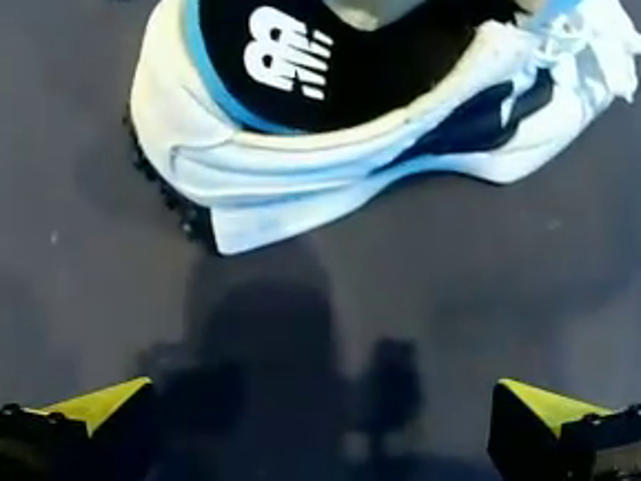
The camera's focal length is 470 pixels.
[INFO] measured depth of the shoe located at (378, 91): 180 mm
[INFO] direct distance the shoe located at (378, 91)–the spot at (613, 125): 197 mm
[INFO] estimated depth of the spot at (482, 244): 241 mm
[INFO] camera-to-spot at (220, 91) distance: 120 mm
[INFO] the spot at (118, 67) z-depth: 240 mm
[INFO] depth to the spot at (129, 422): 88 mm
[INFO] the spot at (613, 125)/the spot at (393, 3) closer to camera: the spot at (393, 3)
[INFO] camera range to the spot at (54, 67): 236 mm
